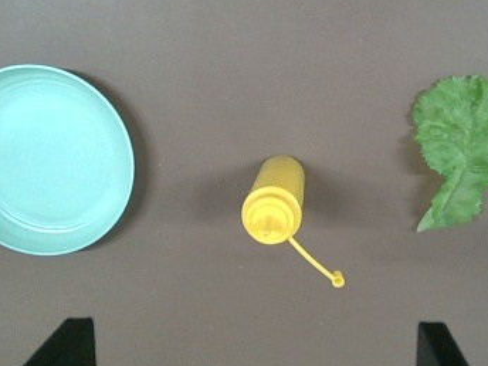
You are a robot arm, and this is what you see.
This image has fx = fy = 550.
(1) With left and right reversed by mistake, which of the yellow squeeze bottle at (273, 206) or the leaf would be picked as 'the one on the right'?
Solution: the yellow squeeze bottle
(2) Within the frame, could more equal-width items be lined up side by side to the right of the leaf than to its left?
Solution: no
(3) Treating the image as a 2D array with row 0 at the bottom, is the leaf in a lower-numbered row than the yellow squeeze bottle at (273, 206)?
Solution: no
(4) Which has less clearance from the photo's bottom edge, the leaf or the yellow squeeze bottle at (273, 206)?
Solution: the yellow squeeze bottle
